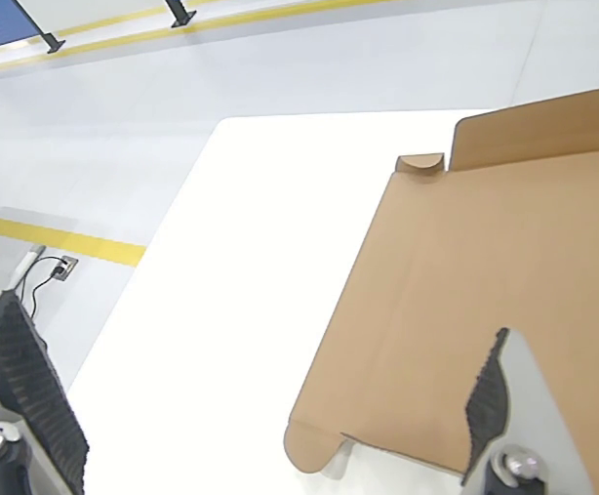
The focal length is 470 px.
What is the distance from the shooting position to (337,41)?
7.345 feet

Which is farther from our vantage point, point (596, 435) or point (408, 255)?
point (408, 255)

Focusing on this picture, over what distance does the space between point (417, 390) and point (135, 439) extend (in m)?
0.315

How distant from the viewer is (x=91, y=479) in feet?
1.584

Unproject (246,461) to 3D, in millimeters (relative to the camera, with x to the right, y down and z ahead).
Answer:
(-52, 207, 431)

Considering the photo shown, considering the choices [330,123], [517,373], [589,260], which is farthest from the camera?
[330,123]

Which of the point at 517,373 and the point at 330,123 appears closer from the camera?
the point at 517,373

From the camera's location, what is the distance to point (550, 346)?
351 mm

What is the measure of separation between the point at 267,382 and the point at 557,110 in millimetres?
367

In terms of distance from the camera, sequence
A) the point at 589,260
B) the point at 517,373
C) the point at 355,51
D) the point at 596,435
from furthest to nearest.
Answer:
the point at 355,51 > the point at 589,260 > the point at 596,435 > the point at 517,373

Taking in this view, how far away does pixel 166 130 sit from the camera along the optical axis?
235.9cm

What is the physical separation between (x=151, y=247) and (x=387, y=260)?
0.343 metres

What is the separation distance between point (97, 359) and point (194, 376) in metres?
0.162

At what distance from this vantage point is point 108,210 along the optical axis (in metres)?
2.169

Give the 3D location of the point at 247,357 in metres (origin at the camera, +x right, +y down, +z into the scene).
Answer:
(-0.057, 0.119, 0.496)

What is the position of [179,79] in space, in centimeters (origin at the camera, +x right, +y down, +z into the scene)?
(-65.1, -89.9, 260.8)

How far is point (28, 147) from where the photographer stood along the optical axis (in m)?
2.872

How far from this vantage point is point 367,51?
2.115 metres

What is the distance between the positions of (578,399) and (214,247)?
0.435 metres

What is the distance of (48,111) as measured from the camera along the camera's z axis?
3.054 meters

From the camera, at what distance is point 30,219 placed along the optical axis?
240.9cm

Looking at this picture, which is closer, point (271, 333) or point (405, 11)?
point (271, 333)

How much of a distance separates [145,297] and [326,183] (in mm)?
276
